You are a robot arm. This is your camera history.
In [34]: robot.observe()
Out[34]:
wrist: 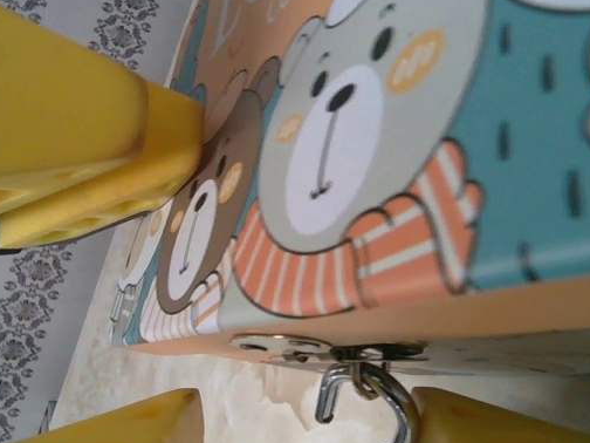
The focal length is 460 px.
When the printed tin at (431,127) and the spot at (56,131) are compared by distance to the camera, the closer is the printed tin at (431,127).
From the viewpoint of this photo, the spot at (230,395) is eight inches away.
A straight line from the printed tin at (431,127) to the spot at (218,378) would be eight inches long.
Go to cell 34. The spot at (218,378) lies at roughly nine inches from the camera.
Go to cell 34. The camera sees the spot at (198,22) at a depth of six inches.
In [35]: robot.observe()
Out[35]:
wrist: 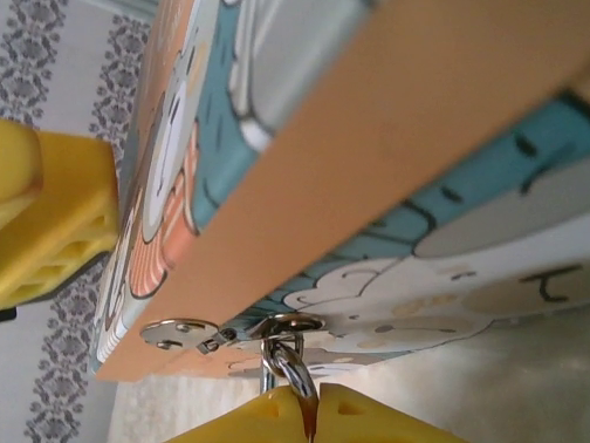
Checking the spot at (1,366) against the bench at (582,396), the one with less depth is the bench at (582,396).
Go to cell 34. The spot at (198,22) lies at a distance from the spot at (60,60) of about four inches.
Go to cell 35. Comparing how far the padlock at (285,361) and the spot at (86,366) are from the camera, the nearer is the padlock at (285,361).
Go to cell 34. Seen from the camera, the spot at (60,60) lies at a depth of three inches.
